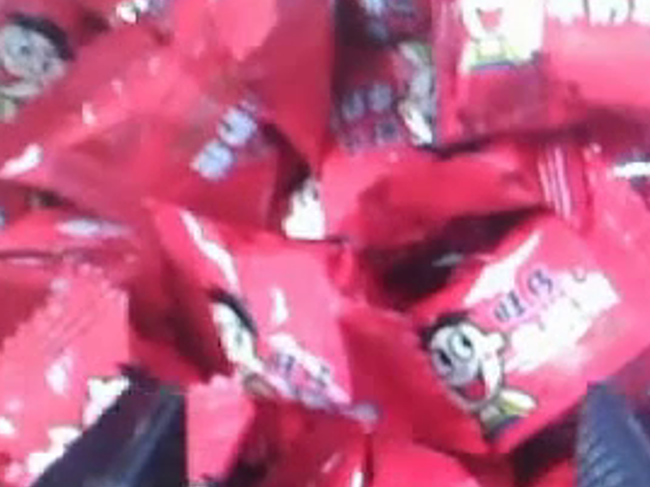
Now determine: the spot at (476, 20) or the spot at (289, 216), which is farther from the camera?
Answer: The spot at (289, 216)
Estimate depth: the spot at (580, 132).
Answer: 14.5 centimetres
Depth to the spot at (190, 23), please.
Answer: 15.4 centimetres
